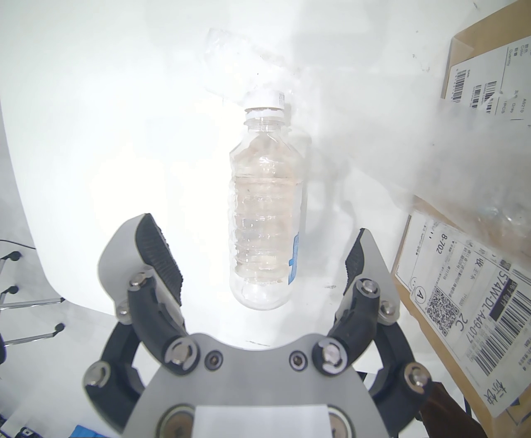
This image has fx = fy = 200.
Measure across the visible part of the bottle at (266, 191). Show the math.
Physical span ≈ 17.4 cm
Edge pixels: (266, 90), (266, 309)
Span in the image = 309 − 90 = 219 px
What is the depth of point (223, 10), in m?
0.151
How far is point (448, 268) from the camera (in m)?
0.139
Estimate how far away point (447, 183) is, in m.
0.151
